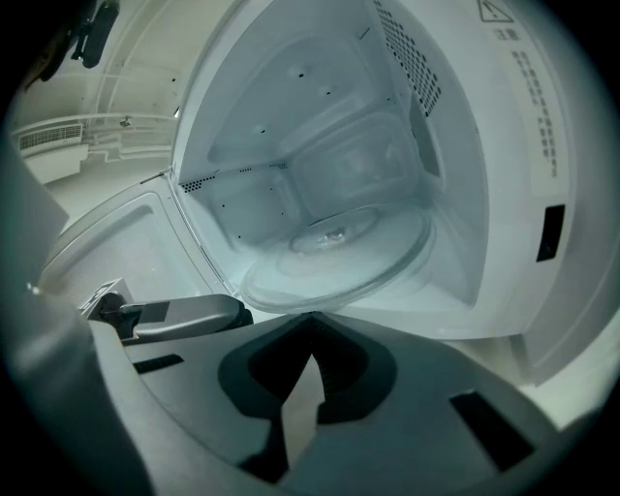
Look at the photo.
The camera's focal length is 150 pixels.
more distant of the point at x=325, y=141 / the point at x=202, y=269 ... the point at x=325, y=141
farther one between the point at x=213, y=312 and the point at x=249, y=143 ... the point at x=249, y=143
depth reading for the point at x=255, y=127 ... 17.1 centimetres
depth of the point at x=407, y=153 ... 19.8 centimetres
3D distance between the point at x=204, y=275 and the point at x=213, y=312 ... 15.1 centimetres
the point at x=204, y=275 depth (from camera) ... 19.5 centimetres
measured distance the point at x=255, y=127 to the point at x=407, y=153 ... 24.5 centimetres
